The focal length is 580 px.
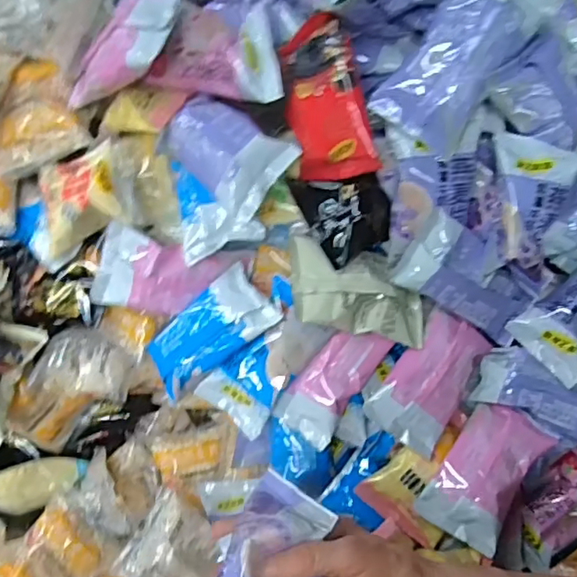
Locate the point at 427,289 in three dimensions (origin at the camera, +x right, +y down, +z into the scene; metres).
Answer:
(0.107, 0.001, 0.445)

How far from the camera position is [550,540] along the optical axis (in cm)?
45.5

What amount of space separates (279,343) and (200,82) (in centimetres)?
19.9

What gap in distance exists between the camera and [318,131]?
0.426 meters

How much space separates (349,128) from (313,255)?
9.4cm

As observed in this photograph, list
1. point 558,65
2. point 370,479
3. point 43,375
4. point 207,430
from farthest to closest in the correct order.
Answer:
point 207,430 → point 43,375 → point 370,479 → point 558,65

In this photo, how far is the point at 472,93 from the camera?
398mm

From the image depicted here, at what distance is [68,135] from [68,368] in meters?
0.195

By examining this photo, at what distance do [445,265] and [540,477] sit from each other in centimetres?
20.0

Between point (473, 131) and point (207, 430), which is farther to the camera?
point (207, 430)

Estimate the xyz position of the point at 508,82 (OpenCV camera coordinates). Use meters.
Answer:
(0.150, -0.138, 0.401)

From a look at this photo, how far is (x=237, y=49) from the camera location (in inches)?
16.65

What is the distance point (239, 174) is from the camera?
16.81 inches

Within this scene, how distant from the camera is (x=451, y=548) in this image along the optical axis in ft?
1.466

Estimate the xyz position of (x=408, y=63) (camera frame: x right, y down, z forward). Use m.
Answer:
(0.083, -0.153, 0.411)

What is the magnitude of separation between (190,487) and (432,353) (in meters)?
0.275

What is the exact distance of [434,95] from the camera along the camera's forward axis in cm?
40.2

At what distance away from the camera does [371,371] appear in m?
0.453

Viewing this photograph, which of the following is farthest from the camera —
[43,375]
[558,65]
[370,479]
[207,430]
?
[207,430]

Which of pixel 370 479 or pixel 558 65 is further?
pixel 370 479

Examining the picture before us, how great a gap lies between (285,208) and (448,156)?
0.127 m

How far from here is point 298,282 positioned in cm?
43.7
